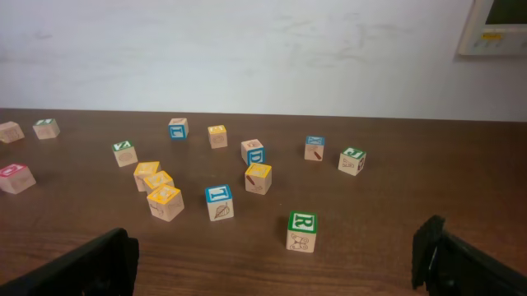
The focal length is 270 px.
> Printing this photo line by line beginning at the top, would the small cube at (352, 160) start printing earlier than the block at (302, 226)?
yes
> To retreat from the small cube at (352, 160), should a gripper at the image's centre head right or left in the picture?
left
